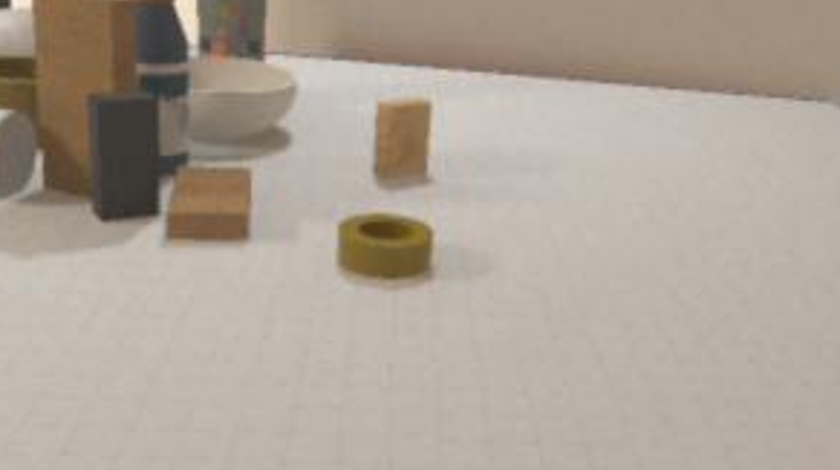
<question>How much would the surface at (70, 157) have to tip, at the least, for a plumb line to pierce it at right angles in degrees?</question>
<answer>90</answer>
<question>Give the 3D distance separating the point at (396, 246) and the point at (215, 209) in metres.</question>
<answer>0.12</answer>
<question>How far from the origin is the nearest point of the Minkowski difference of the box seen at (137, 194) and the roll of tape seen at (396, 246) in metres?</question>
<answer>0.12</answer>
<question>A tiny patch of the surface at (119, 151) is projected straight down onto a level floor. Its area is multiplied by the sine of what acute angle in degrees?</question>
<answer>0</answer>
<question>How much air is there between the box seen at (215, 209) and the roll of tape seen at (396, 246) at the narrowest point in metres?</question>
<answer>0.05</answer>
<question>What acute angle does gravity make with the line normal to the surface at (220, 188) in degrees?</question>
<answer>0</answer>
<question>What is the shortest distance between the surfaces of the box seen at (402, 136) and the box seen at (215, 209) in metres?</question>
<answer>0.10</answer>
